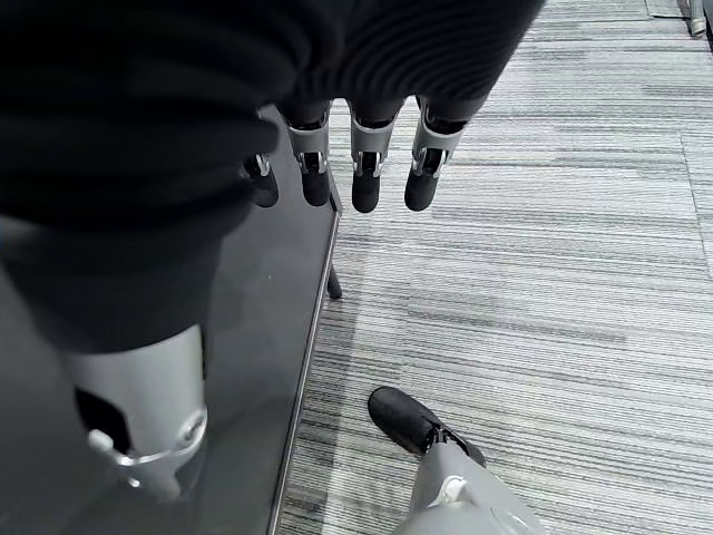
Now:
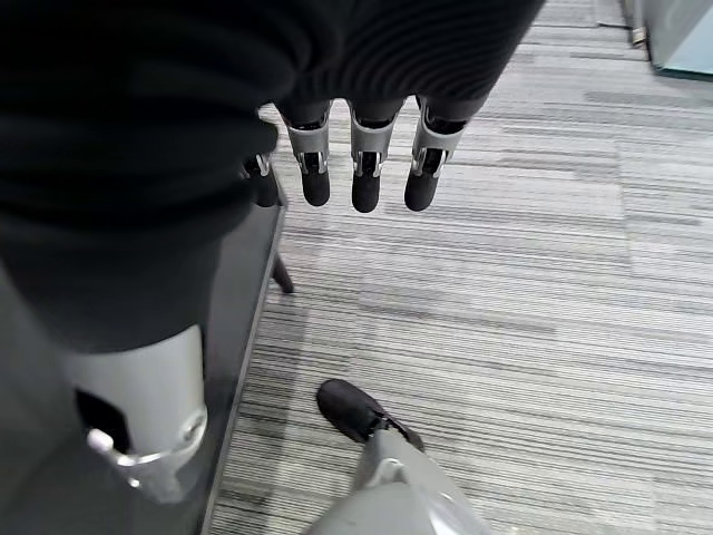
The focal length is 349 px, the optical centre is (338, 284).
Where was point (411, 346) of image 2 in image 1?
[465, 354]
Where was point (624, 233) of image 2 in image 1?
[698, 233]
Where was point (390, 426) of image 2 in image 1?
[448, 438]
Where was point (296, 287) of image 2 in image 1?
[344, 292]
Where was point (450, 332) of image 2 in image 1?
[507, 340]
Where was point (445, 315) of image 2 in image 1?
[501, 323]
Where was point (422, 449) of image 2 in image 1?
[483, 464]
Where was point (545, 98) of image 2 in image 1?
[601, 94]
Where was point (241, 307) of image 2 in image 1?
[301, 310]
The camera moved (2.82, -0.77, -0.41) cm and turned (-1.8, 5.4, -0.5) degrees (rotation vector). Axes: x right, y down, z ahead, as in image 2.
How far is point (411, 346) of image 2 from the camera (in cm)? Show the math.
In image 1: (465, 354)
Lens distortion: small
Without the rotation = (465, 354) rotated by (1.8, -5.4, 0.5) degrees = (428, 342)
Parallax in x = 428 - 411 = 17 px
Pixels from centre = 428 - 338 = 90 px
Depth = (focal length · move right - pixels from centre · move ahead) / parallax = (349 · 2.82 - 90 · (-0.41)) / 17 = (984.18 - (-36.9)) / 17 = 1021.08 / 17 = 60.1 cm
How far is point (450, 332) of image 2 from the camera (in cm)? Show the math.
In image 1: (507, 340)
Lens distortion: small
Without the rotation = (507, 340) rotated by (1.8, -5.4, 0.5) degrees = (467, 328)
Parallax in x = 467 - 450 = 17 px
Pixels from centre = 467 - 338 = 129 px
Depth = (focal length · move right - pixels from centre · move ahead) / parallax = (349 · 2.82 - 129 · (-0.41)) / 17 = (984.18 - (-52.89)) / 17 = 1037.07 / 17 = 61.0 cm
